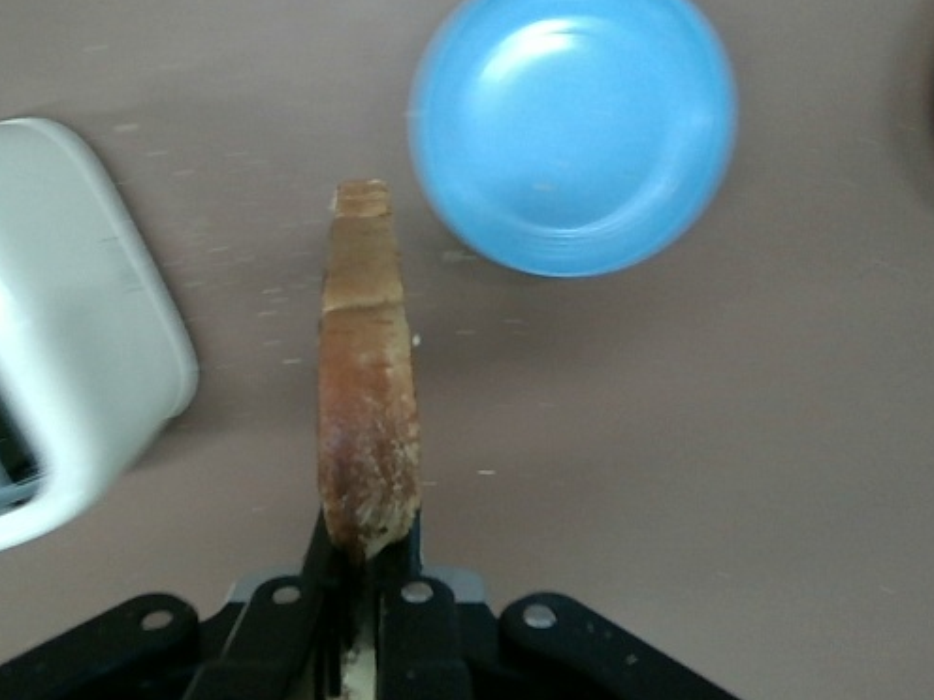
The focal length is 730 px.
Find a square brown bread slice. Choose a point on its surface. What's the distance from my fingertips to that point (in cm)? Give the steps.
Where the fingertips would meet: at (368, 536), depth ~ 16.4 cm
Square brown bread slice: at (366, 375), depth ~ 13.3 cm
Forward = object depth - fingertip depth = 13.3 - 16.4 = -3.1 cm
Right of the fingertips ~ 0.2 cm
Down from the fingertips ~ -4.1 cm
Distance = sqrt(forward**2 + right**2 + down**2) = sqrt((-3.1)**2 + 0.2**2 + (-4.1)**2) = 5.1 cm
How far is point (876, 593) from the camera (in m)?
0.558
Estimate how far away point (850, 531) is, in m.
0.547
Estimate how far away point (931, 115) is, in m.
0.473
